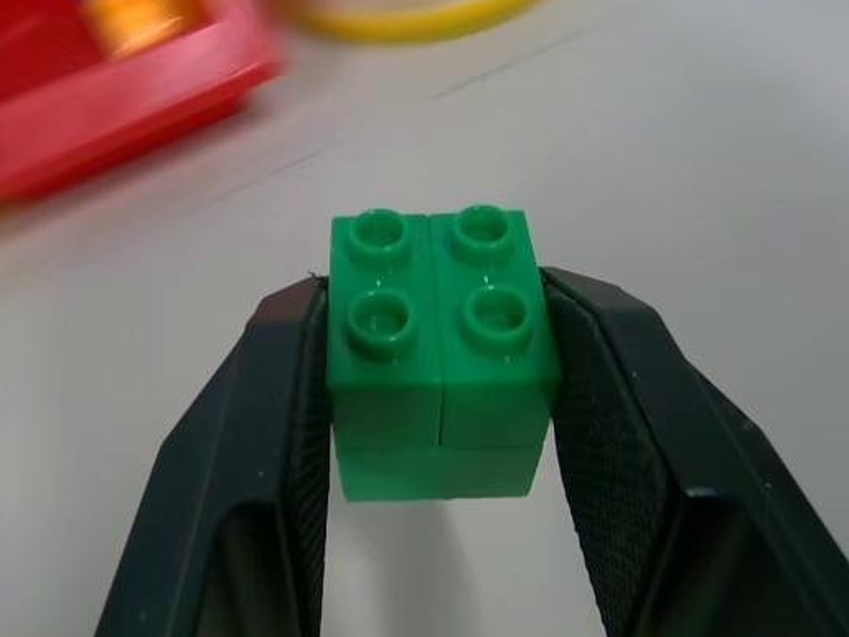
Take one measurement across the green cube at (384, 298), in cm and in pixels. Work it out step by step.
Real size ≈ 3.4 cm
Edges: (384, 210), (384, 449)
Size in the image = 449 - 210 = 239 px
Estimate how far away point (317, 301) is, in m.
0.086
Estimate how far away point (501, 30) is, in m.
0.301
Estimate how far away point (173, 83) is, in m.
0.233
